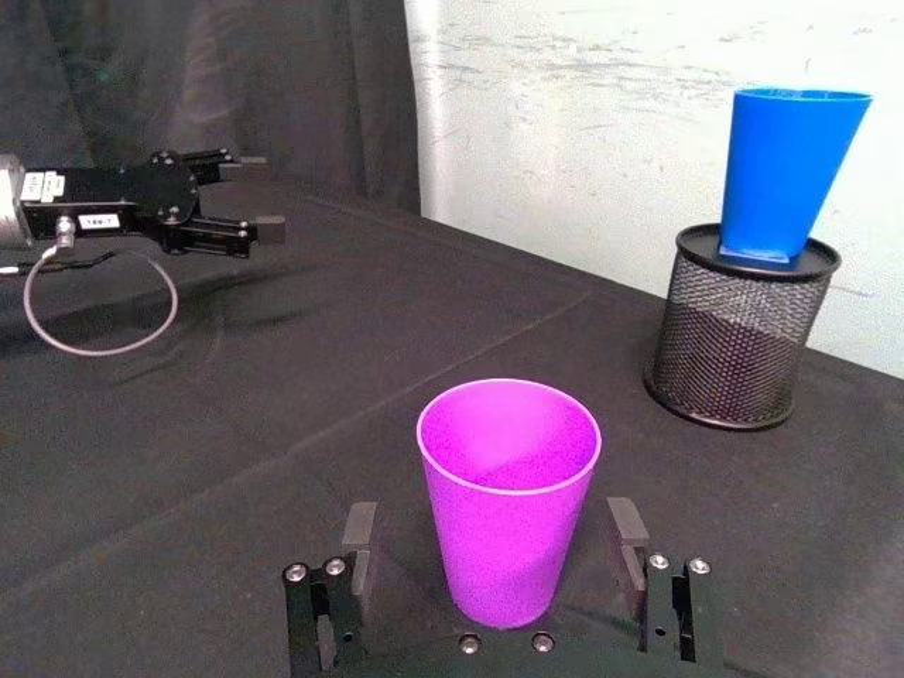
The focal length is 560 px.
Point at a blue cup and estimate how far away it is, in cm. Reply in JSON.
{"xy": [793, 134], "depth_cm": 26.9}
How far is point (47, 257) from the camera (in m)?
0.327
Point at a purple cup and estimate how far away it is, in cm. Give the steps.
Location: (510, 445)
Edge pixels: (497, 379), (545, 609)
Apparent size = sqrt((545 - 497)^2 + (609 - 379)^2) = 235 px
True size ≈ 9.1 cm
Depth = focal length * true size / apparent size = 560 * 9.1 / 235 = 21.7 cm
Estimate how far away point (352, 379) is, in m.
0.371
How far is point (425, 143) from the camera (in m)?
1.060
